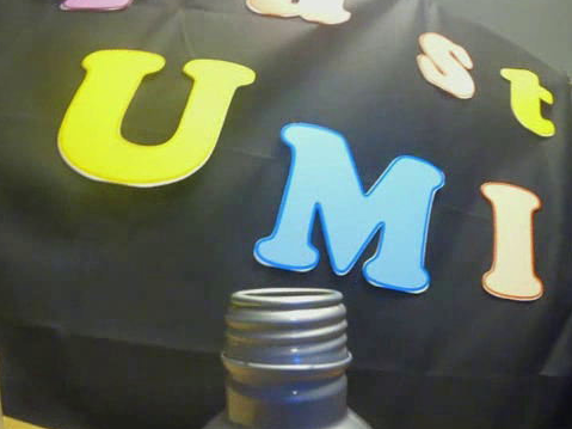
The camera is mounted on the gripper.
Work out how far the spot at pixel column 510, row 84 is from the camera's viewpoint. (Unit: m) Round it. Somewhere near 0.93 m.
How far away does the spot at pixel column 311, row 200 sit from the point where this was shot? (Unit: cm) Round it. Roughly 65 cm from the viewpoint.
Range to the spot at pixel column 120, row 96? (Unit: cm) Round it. Around 60 cm.
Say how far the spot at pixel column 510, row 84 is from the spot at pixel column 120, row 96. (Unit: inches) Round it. About 38 in, straight-line.
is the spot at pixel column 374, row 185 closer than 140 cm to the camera Yep.
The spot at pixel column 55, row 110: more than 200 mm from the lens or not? Yep.
